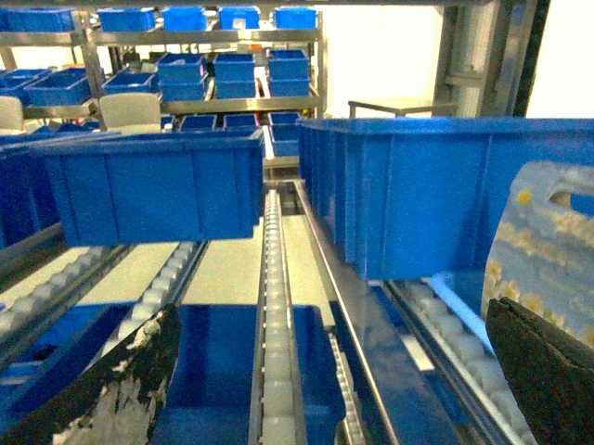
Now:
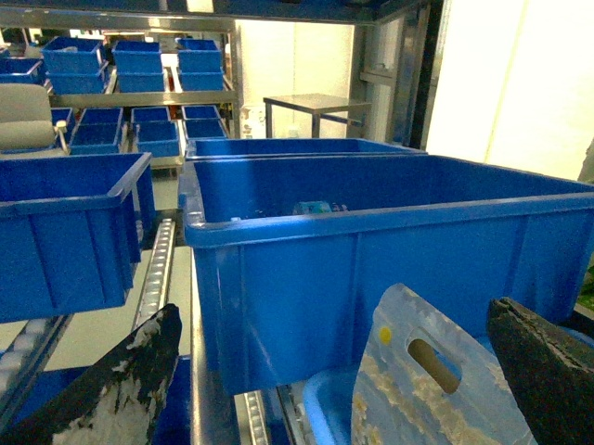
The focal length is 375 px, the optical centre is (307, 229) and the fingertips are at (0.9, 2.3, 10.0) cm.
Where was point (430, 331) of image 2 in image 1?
[572, 180]
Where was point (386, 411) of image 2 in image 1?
[524, 262]
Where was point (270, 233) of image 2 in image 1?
[416, 127]
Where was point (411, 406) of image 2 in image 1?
[552, 246]
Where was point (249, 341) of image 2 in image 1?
[389, 228]
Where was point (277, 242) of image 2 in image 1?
[421, 136]
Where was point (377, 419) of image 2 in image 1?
[513, 273]
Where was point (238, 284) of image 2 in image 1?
[384, 171]
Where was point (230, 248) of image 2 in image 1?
[381, 138]
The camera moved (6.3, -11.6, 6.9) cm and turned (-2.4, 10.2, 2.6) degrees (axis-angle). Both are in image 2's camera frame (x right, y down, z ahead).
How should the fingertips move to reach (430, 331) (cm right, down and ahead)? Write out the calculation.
In image 1: (572, 180)
Lens distortion: small
Without the rotation = (572, 180) rotated by (2.4, -10.2, -2.6) degrees = (481, 160)
Disparity in y = 160 - 331 = -171 px
Pixels from centre = 160 - 229 = -69 px
Depth = (focal length · move down - pixels from centre · move ahead) / disparity = (375 · (-11.6) - (-69) · 6.9) / (-171) = (-4350 - (-476.1)) / (-171) = -3873.9 / (-171) = 22.7 cm
Right of the camera ≈ 7.5 cm
Down from the camera ≈ 6.3 cm
From the fingertips = (right, down, depth) - fingertips = (7.5, 6.3, 22.7) - (0.9, 2.3, 10.0) = (6.6, 4.0, 12.7) cm
Between the fingers? no
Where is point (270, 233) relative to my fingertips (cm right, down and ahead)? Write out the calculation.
In image 1: (416, 127)
Lens distortion: small
Without the rotation = (416, 127) rotated by (2.4, -10.2, -2.6) degrees = (342, 110)
Disparity in y = 110 - 233 = -123 px
Pixels from centre = 110 - 229 = -119 px
Depth = (focal length · move down - pixels from centre · move ahead) / disparity = (375 · (-11.6) - (-119) · 6.9) / (-123) = (-4350 - (-821.1)) / (-123) = -3528.9 / (-123) = 28.7 cm
Right of the camera = (x - centre x) · depth / focal length = (270 - 307) · 28.7 / 375 = -2.8 cm
Down from the camera = (y - centre y) · depth / focal length = (233 - 229) · 28.7 / 375 = 0.3 cm
From the fingertips = (right, down, depth) - fingertips = (-2.8, 0.3, 28.7) - (0.9, 2.3, 10.0) = (-3.7, -2.0, 18.7) cm
Between the fingers? no
